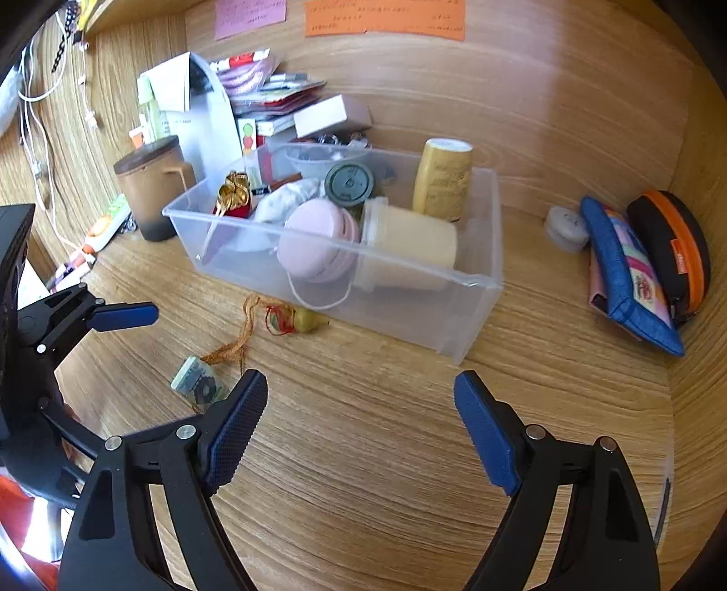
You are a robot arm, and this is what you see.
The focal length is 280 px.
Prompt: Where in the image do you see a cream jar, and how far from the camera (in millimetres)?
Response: (409,241), 176 mm

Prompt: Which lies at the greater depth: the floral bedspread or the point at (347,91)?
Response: Not found.

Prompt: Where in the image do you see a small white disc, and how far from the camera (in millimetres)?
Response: (566,227), 260 mm

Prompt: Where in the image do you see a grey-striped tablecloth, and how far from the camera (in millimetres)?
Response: Grey-striped tablecloth not visible.

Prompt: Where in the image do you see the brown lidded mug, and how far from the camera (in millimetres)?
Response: (152,187), 227 mm

